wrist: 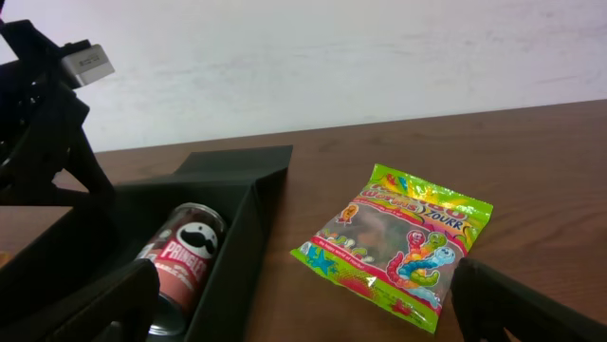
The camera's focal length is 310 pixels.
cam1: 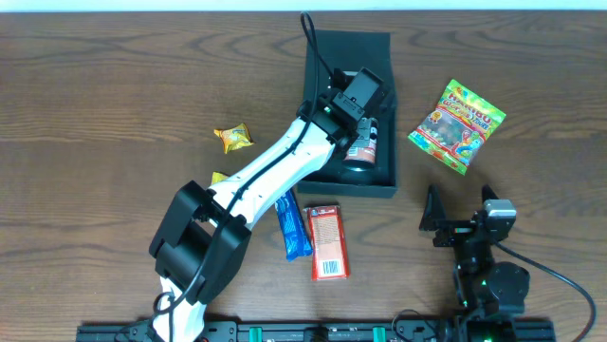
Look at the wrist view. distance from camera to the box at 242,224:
28 cm
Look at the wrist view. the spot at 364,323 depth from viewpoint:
25 cm
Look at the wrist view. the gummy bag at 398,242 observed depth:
29 cm
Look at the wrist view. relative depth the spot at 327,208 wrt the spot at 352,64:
-16 cm
